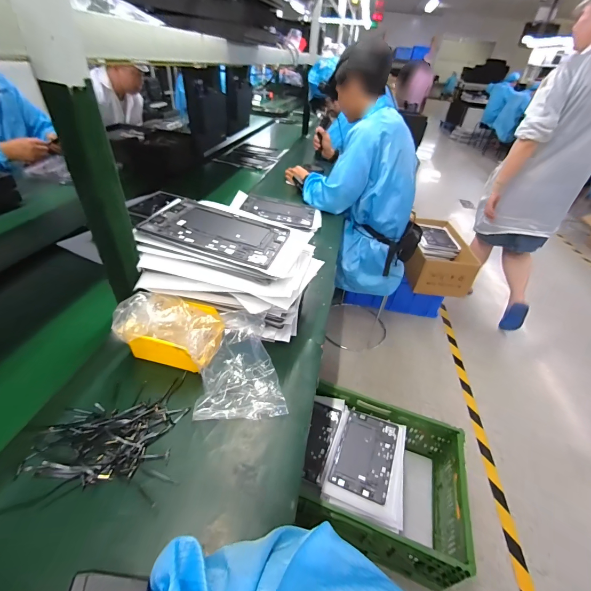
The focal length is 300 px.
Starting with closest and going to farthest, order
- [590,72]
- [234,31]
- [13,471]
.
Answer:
1. [13,471]
2. [234,31]
3. [590,72]

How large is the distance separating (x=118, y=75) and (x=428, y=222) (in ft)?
6.157

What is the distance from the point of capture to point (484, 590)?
34.43 inches

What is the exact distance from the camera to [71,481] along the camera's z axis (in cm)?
37.0

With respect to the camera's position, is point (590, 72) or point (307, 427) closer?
point (307, 427)

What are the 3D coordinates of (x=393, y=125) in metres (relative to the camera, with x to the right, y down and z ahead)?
(0.328, -0.570, 1.005)

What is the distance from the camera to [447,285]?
4.934 ft

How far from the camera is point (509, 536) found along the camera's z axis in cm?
96.2

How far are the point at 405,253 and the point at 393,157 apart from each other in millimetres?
395

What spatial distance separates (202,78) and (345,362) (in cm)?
140.4

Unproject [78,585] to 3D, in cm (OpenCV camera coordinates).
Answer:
(-20.1, 26.8, 27.7)

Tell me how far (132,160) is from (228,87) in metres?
0.679

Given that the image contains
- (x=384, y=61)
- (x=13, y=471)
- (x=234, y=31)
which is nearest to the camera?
(x=13, y=471)

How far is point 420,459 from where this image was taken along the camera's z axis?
1278mm

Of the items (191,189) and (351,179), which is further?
(191,189)

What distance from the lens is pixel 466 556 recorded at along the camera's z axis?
2.435ft

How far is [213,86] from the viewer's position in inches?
52.18

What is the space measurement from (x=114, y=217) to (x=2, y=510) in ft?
1.257

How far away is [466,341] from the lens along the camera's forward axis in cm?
152.0

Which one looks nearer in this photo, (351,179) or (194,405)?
(194,405)

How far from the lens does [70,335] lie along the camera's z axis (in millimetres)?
554

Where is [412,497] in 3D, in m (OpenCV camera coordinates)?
(0.441, 0.763, 1.130)

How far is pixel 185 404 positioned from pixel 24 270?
53.5 cm
